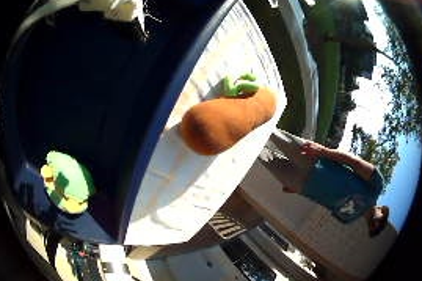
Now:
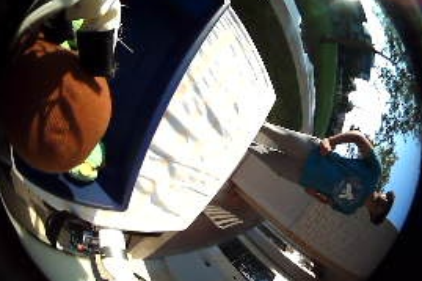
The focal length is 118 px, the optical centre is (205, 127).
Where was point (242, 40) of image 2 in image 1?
[253, 35]
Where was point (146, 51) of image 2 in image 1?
[135, 49]
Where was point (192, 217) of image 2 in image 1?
[194, 230]
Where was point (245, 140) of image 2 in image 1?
[255, 150]
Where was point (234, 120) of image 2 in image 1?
hidden
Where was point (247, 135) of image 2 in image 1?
[256, 145]
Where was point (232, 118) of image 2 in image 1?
hidden
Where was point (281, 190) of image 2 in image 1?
[285, 193]
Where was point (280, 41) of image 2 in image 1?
[283, 40]
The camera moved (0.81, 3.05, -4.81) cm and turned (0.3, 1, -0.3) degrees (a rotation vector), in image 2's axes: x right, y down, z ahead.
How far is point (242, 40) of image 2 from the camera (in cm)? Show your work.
Same point in image 1: (253, 35)
Lens distortion: too large to triangulate
Depth by eye ≈ 27.5 cm
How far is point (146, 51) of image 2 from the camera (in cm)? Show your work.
Same point in image 1: (135, 49)
Lens distortion: too large to triangulate
Depth by eye ≈ 16.9 cm
